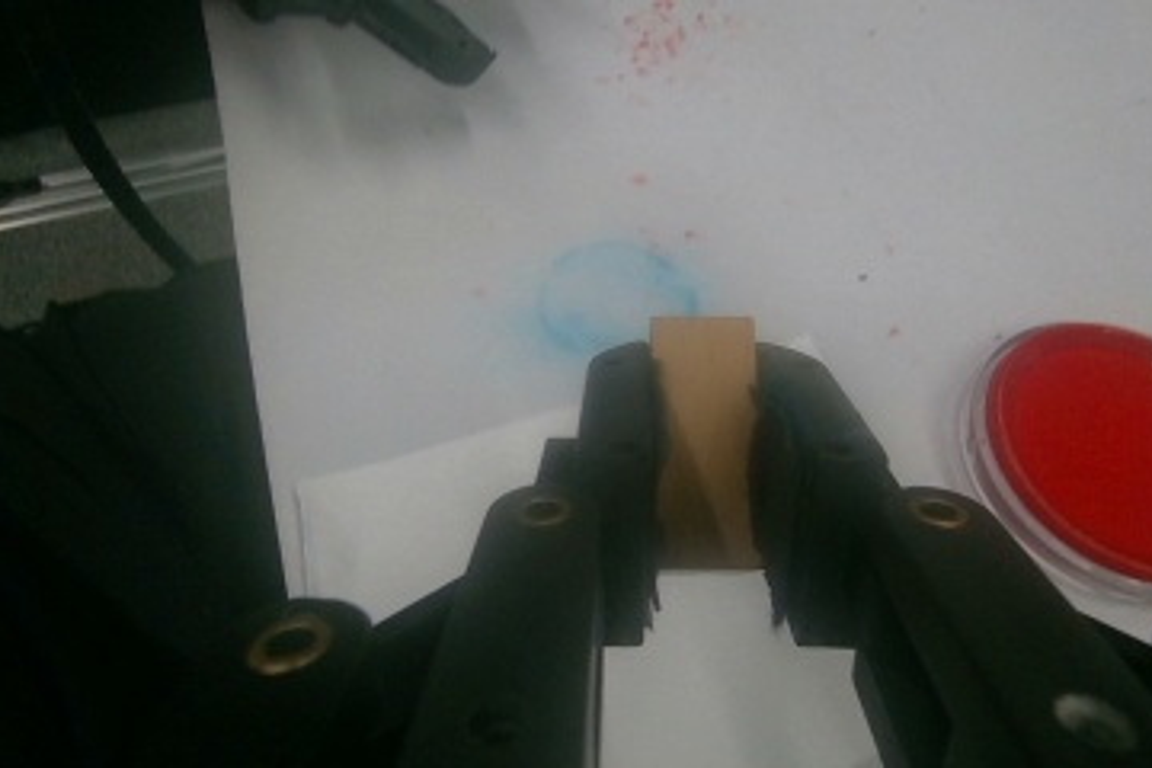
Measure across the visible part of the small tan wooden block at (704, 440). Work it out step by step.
Real size ≈ 3.6 cm
Edge pixels: (703, 317), (707, 567)
Size in pixels = √((707 - 703)² + (567 - 317)²) = 250 px
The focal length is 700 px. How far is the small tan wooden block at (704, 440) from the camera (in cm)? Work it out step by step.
Depth = focal length · real size / size in pixels = 700 · 3.6 / 250 = 10.1 cm
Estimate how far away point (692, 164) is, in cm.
24.6
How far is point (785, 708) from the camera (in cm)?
15.8
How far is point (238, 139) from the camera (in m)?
0.242
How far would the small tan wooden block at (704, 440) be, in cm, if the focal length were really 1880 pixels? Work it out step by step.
Depth = focal length · real size / size in pixels = 1880 · 3.6 / 250 = 27.1 cm
